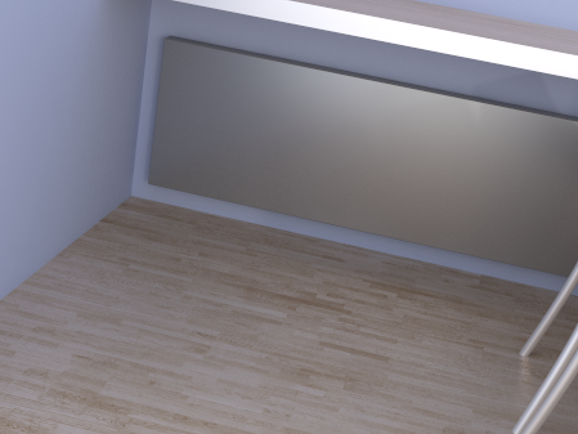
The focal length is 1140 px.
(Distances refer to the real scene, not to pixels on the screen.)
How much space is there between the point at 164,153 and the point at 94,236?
0.42 meters

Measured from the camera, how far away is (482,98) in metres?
3.62

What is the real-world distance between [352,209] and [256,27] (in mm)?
667

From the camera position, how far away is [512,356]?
3.24 m

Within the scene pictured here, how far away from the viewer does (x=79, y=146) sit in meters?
3.42

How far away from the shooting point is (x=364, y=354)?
310 cm

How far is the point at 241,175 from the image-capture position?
3820 mm

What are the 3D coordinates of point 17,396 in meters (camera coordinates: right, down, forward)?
(-0.63, 0.41, 2.61)

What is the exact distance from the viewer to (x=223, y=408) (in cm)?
270

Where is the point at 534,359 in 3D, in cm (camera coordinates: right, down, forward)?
(70, 41, 324)

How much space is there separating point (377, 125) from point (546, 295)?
78 cm

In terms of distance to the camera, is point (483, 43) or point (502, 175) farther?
point (502, 175)

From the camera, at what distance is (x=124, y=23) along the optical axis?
3578 mm

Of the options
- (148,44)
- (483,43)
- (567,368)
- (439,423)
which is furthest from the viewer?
(148,44)

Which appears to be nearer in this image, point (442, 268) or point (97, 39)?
point (97, 39)

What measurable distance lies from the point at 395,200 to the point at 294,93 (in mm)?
478

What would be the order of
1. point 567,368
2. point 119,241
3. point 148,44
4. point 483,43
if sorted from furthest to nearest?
point 148,44 → point 119,241 → point 483,43 → point 567,368

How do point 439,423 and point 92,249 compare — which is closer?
point 439,423

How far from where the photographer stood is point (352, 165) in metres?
3.72

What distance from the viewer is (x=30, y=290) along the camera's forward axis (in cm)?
316

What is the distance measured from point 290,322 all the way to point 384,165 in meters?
0.73

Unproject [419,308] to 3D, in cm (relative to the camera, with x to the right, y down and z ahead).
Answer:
(40, 28, 346)

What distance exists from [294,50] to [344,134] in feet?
1.05
